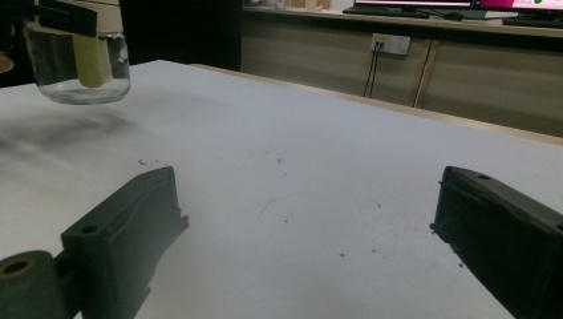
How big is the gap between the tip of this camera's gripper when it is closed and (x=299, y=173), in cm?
15.3

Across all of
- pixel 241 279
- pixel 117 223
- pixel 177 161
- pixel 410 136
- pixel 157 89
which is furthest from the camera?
pixel 157 89

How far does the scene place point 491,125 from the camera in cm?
43.7

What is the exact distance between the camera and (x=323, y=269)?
174 mm

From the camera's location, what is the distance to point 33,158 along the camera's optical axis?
0.889 feet

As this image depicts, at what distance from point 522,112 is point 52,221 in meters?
1.60

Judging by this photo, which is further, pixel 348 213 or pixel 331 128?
pixel 331 128

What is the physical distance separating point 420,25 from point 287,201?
136.6 centimetres

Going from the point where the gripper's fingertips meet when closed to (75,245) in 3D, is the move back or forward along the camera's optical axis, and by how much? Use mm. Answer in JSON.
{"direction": "back", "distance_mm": 54}

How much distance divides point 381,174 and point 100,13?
30.5 cm

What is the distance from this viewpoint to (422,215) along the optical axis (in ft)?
0.72

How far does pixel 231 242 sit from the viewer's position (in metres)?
0.19

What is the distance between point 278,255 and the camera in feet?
0.60

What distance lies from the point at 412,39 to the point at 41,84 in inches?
56.07

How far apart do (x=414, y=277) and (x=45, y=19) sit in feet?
1.11

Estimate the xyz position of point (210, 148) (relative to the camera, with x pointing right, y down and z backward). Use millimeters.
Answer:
(-73, -11, -301)

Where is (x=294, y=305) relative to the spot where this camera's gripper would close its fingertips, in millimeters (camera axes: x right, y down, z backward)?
(-2, 71, -42)

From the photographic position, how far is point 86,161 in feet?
0.89

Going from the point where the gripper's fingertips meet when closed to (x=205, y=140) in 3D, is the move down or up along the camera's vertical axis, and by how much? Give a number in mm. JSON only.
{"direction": "up", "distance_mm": 27}

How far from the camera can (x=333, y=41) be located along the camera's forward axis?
4.850ft

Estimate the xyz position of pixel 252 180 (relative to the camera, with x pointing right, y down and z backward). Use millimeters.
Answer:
(-25, 18, -254)

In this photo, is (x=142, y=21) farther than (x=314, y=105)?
Yes

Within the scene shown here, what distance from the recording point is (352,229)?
0.20m

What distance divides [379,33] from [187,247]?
1.44m

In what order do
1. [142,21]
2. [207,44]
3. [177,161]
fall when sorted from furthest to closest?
[207,44] > [142,21] > [177,161]

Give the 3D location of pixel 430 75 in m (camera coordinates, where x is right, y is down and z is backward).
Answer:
(0.711, -0.399, -1.362)

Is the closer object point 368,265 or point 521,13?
point 368,265
